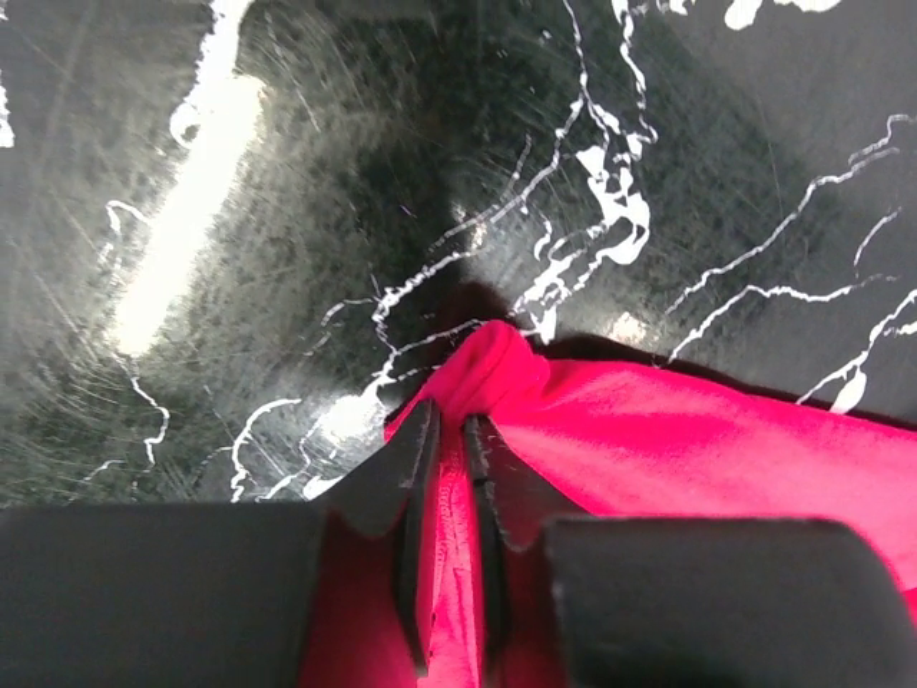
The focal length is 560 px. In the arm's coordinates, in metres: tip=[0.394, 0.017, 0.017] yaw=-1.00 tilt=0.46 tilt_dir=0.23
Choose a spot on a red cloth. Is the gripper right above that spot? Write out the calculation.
Red cloth: pixel (635, 440)
Spot straight below the gripper: (453, 421)
Offset right in the image ≈ 0.054 m
Offset up in the image ≈ -0.011 m
Image right, in the arm's axes = (cos(yaw), sin(yaw)) = (cos(-1.00), sin(-1.00)) = (0.540, -0.841)
Image up, in the arm's axes = (-sin(yaw), cos(yaw)) = (0.841, 0.540)
Move = offset right * image right + offset up * image up = 0.054 * (0.540, -0.841) + (-0.011) * (0.841, 0.540) = (0.020, -0.051) m
Goal = tip + move = (0.394, 0.017) + (0.020, -0.051) = (0.414, -0.034) m
Distance to move = sqrt(0.020^2 + (-0.051)^2) = 0.055 m
Lined up (within 0.02 m)? 0.055 >= 0.02, so no
